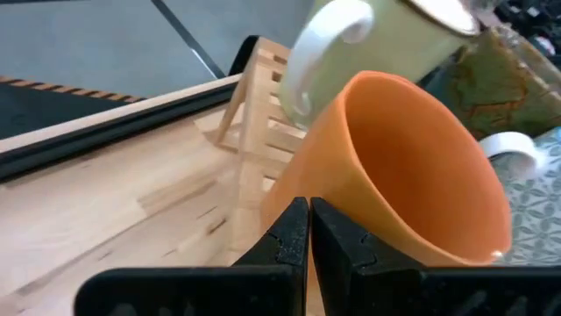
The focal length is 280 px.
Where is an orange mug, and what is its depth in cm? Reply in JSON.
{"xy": [390, 159], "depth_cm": 15.4}
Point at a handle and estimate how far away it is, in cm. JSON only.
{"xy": [509, 141], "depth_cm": 18.1}
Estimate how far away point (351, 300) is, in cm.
6.2
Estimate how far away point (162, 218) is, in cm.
31.5
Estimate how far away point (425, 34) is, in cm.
14.7
